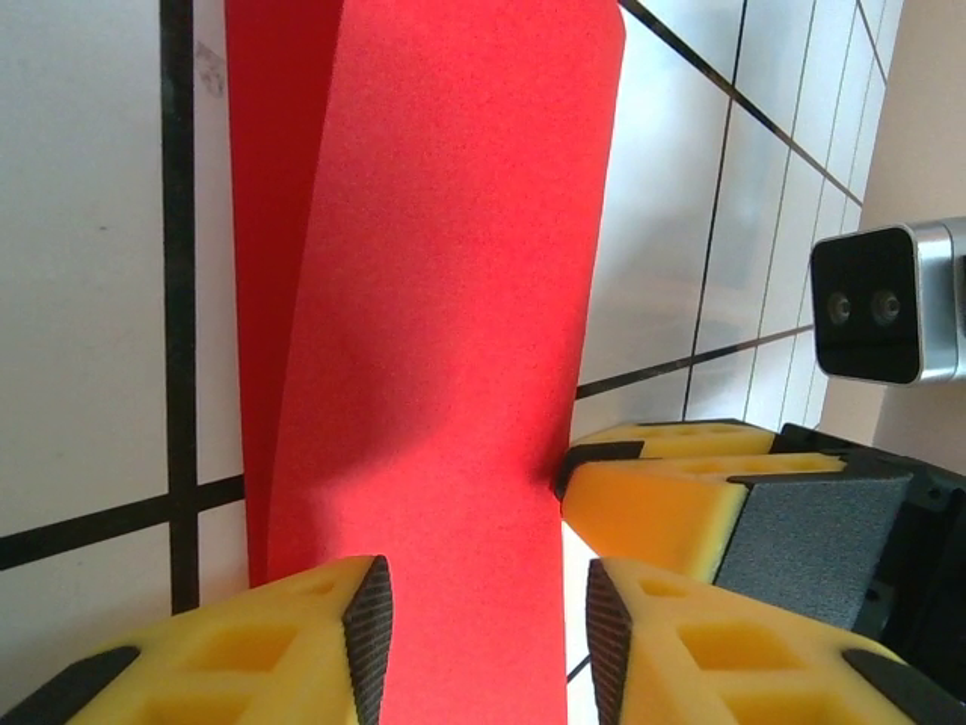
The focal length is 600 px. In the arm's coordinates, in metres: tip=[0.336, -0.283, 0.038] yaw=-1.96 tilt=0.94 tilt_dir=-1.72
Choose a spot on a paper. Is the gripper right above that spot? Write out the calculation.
Paper: pixel (453, 272)
Where the gripper would land: (375, 531)
Error right in the picture ≈ 0.020 m
Error up in the picture ≈ 0.045 m
Picture right, in the arm's axes = (cos(yaw), sin(yaw)) = (cos(-1.96), sin(-1.96)) = (-0.379, -0.925)
Picture up, in the arm's axes = (-sin(yaw), cos(yaw)) = (0.925, -0.379)
Move = error right × picture right + error up × picture up = 0.020 × (-0.379, -0.925) + 0.045 × (0.925, -0.379) = (0.034, -0.036) m
Target = tip + move = (0.336, -0.283) + (0.034, -0.036) = (0.370, -0.319) m
Distance to move = √(0.034² + (-0.036)²) = 0.050 m
Lined up (within 0.02 m)? 0.050 ≥ 0.02, so no
